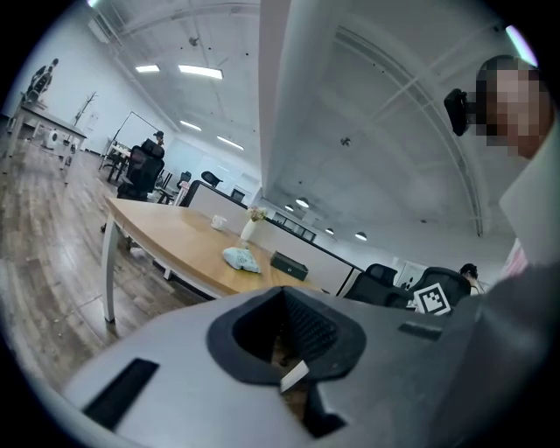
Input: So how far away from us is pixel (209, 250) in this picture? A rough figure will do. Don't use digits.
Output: Fifty-three centimetres.
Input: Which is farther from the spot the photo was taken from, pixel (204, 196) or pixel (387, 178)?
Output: Pixel (387, 178).
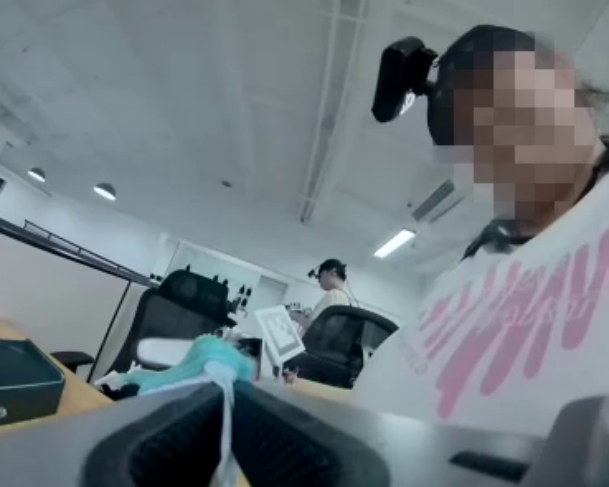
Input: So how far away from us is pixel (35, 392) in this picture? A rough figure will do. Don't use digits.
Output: Eighteen centimetres.
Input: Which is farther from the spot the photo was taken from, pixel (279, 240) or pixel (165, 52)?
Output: Pixel (279, 240).
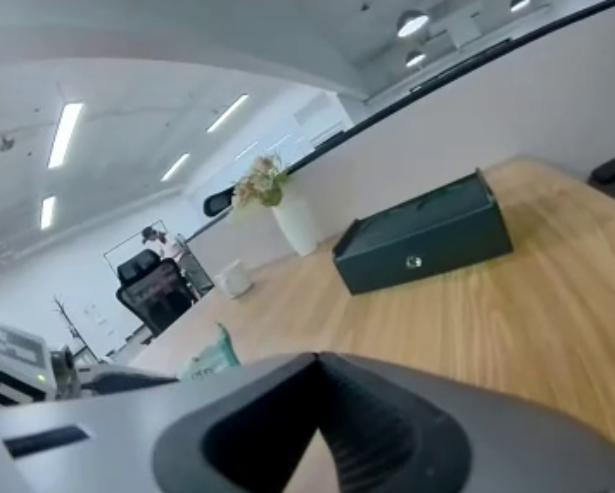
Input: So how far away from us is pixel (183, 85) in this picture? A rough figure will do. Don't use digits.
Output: Three hundred eighteen centimetres.
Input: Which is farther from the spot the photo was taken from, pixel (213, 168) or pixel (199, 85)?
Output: Pixel (213, 168).
